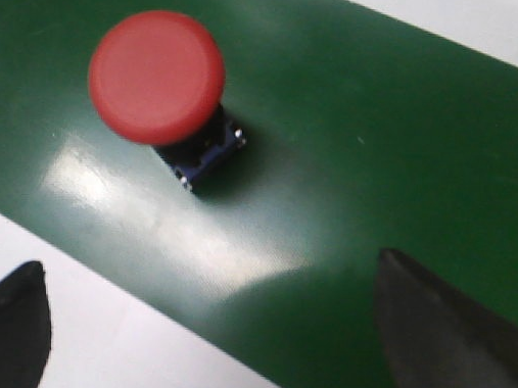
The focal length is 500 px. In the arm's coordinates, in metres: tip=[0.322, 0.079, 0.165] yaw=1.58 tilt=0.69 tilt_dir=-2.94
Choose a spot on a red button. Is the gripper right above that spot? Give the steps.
Red button: at (155, 68)
Going straight down, the gripper lands at: (248, 302)
Offset right in the image: about -0.013 m
Offset up in the image: about 0.057 m
Image right, in the arm's axes = (cos(yaw), sin(yaw)) = (cos(1.58), sin(1.58)) = (-0.009, 1.000)
Image up, in the arm's axes = (-sin(yaw), cos(yaw)) = (-1.000, -0.009)
Move = offset right * image right + offset up * image up = -0.013 * (-0.009, 1.000) + 0.057 * (-1.000, -0.009) = (-0.057, -0.014) m
Goal = tip + move = (0.322, 0.079) + (-0.057, -0.014) = (0.265, 0.065) m
Distance to move = sqrt((-0.057)^2 + (-0.014)^2) = 0.059 m
Lined up (within 0.02 m)? 0.059 >= 0.02, so no
